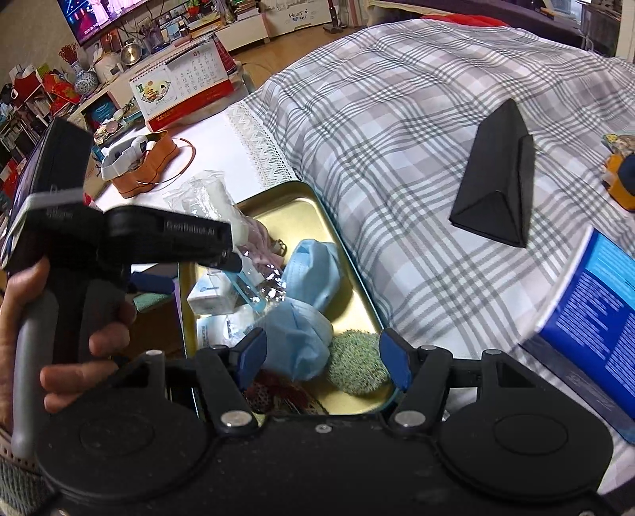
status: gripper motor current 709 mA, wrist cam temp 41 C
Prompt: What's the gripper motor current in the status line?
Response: The gripper motor current is 709 mA.

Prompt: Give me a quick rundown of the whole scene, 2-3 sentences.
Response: A hand-held gripper is pointed at a bed with a checked cover in a cluttered room. A gold-coloured tray beside the bed holds assorted small items, including light blue fabric pieces and plastic packaging. A hand holds a dark device on the left, and shelves full of stuff and a lit screen are in the background.

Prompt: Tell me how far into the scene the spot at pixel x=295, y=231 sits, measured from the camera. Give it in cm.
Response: 37.3

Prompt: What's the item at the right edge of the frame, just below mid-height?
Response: It's a blue and white box with small white printed text on it.

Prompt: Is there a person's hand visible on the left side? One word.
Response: Yes

